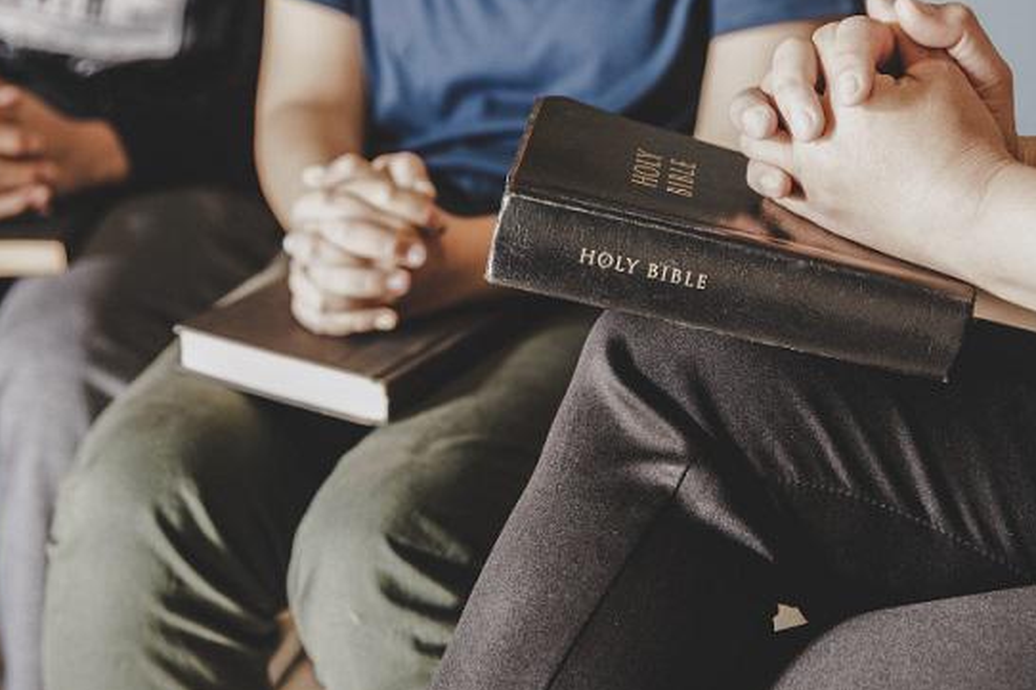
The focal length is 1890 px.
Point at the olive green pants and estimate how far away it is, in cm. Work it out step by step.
Pixel: (281, 538)
Edges: (44, 652), (591, 320)
Size in pixels = sqrt((591 - 44)^2 + (652 - 320)^2) = 640 px
True size: about 35.4 cm
Distance from the camera = focal length * true size / size in pixels = 1890 * 35.4 / 640 = 104.5 cm
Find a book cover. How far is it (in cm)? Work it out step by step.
Pixel: (706, 247)
Edges: (511, 174), (962, 339)
Size in pixels = sqrt((962 - 511)^2 + (339 - 174)^2) = 480 px
True size: about 22.3 cm
Distance from the camera = focal length * true size / size in pixels = 1890 * 22.3 / 480 = 87.8 cm
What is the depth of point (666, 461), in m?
0.88
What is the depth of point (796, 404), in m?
0.90
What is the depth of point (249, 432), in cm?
109.4
